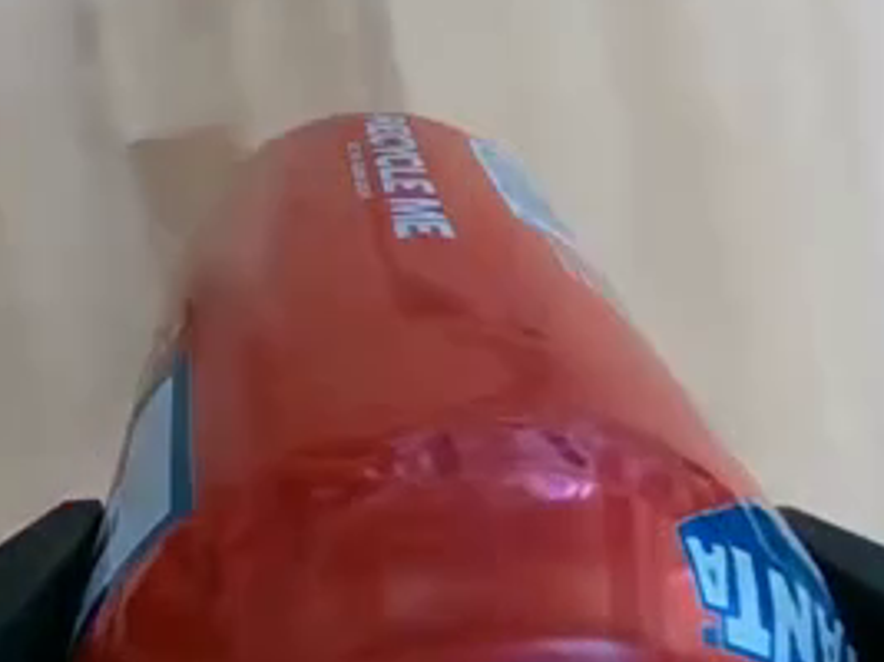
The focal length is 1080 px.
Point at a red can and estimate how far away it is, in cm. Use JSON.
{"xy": [465, 650], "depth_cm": 6.7}
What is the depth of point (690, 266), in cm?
25.4
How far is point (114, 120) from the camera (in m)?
0.374
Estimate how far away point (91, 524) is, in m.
0.098
